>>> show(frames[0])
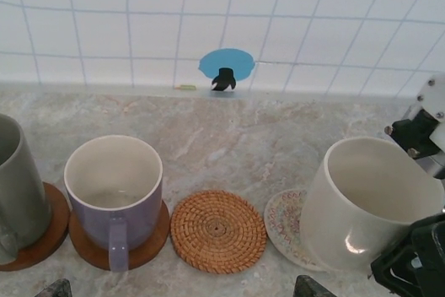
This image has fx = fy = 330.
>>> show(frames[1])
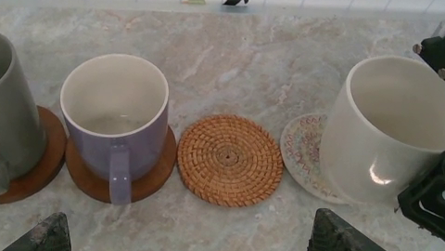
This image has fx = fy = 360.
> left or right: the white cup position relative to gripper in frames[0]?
right
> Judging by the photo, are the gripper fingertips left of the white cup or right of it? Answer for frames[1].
left
